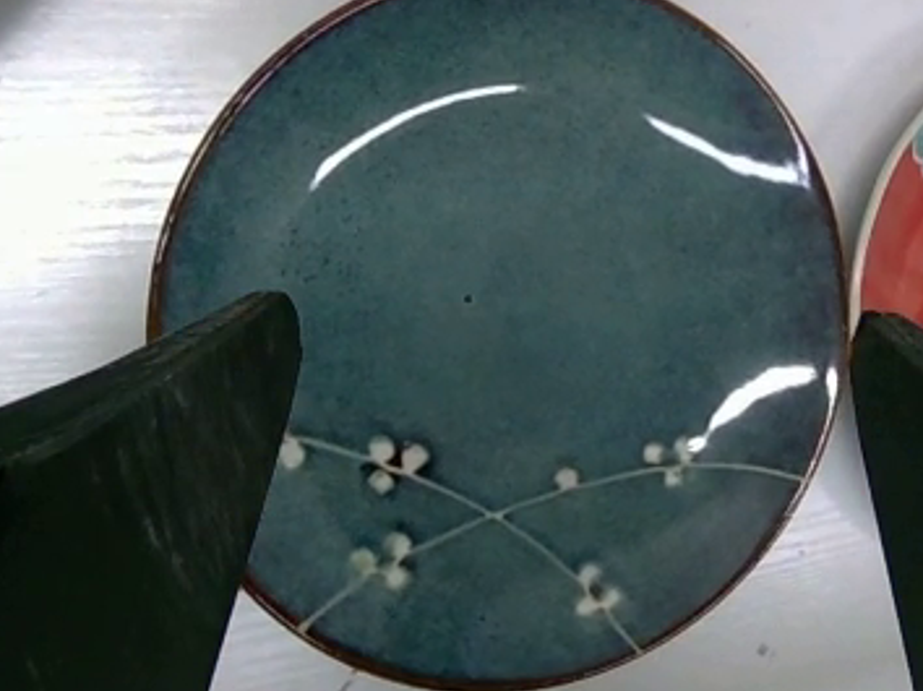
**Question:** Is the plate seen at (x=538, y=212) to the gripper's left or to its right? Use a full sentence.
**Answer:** The plate seen at (x=538, y=212) is positioned to the gripper's left.

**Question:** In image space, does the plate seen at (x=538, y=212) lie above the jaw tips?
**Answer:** Yes.

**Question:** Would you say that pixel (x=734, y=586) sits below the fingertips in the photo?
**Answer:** Yes.

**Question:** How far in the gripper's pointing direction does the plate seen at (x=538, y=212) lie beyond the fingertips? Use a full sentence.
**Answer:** The remaining forward travel before the fingers are even with the plate seen at (x=538, y=212) is 0.119 m.

